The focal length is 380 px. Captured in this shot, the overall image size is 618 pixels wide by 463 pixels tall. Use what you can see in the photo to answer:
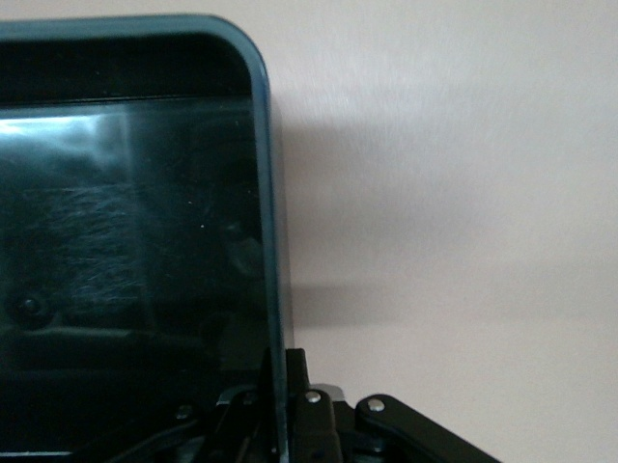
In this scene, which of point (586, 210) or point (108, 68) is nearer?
point (108, 68)

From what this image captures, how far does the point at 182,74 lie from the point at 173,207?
7.8 cm

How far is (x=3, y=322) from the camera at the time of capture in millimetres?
208

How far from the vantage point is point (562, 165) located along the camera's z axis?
19.6 cm

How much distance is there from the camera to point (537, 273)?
0.212 meters

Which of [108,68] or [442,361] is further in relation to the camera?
[442,361]

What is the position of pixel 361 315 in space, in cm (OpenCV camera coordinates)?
(2.9, 4.8, 21.7)

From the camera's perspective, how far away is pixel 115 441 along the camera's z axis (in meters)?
0.097

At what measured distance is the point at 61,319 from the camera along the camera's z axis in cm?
20.7

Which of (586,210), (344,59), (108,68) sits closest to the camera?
(108,68)

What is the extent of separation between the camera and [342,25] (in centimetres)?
17.7

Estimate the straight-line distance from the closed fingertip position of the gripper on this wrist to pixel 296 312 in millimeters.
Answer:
54

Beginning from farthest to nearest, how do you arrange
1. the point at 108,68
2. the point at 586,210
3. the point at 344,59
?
the point at 586,210
the point at 344,59
the point at 108,68

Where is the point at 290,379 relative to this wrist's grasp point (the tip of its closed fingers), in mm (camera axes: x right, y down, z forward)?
(3, -8, -32)

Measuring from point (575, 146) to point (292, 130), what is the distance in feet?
0.484

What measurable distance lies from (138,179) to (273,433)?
0.443 feet

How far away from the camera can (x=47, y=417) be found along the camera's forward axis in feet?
0.714

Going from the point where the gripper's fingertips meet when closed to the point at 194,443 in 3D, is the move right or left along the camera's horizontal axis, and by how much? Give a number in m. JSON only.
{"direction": "left", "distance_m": 0.022}

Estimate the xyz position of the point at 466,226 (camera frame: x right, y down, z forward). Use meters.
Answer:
(0.085, -0.004, 0.204)

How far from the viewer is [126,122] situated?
0.179 meters

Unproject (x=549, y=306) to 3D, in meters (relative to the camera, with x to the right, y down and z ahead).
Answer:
(0.140, 0.043, 0.217)

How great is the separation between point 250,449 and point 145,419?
1.40 inches

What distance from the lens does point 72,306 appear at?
204mm

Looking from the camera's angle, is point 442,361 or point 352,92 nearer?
point 352,92

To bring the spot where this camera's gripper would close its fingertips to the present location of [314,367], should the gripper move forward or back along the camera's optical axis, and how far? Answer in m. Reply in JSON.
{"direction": "forward", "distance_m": 0.062}

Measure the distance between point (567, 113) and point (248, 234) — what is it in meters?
0.174

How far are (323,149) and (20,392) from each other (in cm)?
22.4
